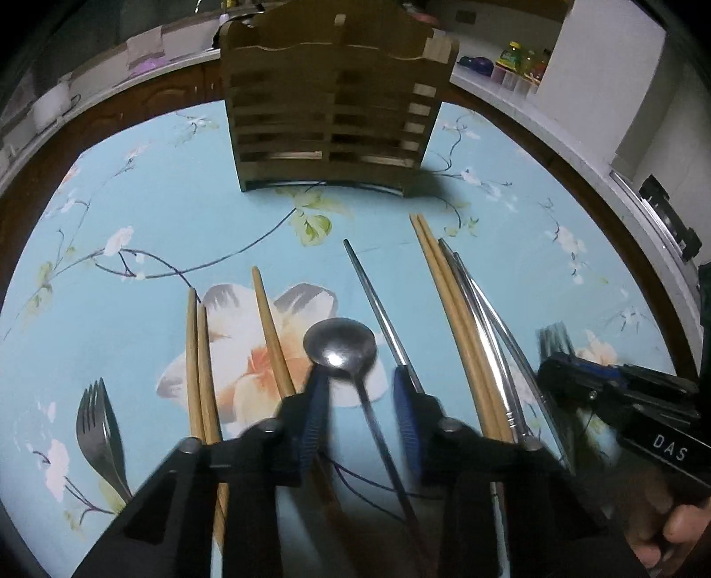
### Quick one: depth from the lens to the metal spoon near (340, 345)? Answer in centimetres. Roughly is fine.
It's about 14 cm away.

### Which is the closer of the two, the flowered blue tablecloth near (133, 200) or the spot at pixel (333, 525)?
The closer one is the spot at pixel (333, 525).

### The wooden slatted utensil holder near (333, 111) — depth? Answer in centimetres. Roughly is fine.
Its depth is about 14 cm.

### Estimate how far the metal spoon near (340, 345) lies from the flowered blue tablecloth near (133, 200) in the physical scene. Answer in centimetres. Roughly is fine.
It comes to 24 cm.

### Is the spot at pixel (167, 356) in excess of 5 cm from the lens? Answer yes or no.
yes

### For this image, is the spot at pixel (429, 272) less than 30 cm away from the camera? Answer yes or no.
yes

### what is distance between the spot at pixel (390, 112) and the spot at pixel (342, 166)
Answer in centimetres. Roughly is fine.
approx 5 cm

